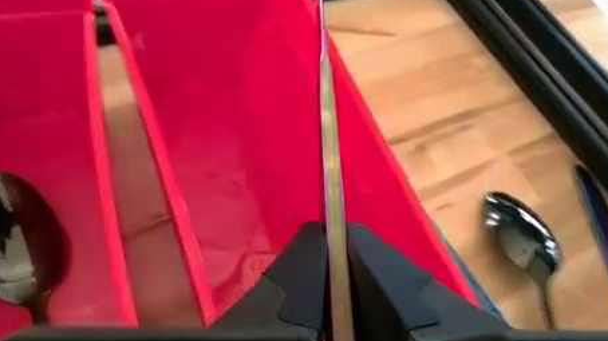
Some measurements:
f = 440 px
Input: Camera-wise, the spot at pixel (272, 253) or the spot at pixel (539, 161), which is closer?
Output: The spot at pixel (272, 253)
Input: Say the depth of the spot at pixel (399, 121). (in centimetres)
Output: 33.8 cm
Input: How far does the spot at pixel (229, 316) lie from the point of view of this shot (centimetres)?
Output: 6.1 cm
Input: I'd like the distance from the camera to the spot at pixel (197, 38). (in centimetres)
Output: 26.2 cm
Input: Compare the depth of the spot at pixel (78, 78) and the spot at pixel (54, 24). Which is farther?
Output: The spot at pixel (78, 78)
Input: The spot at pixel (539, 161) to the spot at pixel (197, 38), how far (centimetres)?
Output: 27.7 cm
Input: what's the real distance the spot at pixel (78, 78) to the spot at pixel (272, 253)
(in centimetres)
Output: 15.2 cm
